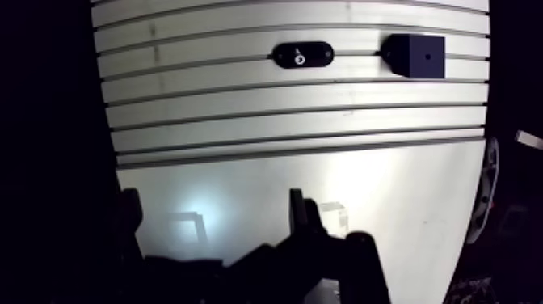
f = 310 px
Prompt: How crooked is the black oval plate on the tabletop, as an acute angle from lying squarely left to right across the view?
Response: Roughly 1°

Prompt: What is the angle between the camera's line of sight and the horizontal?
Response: Roughly 72°

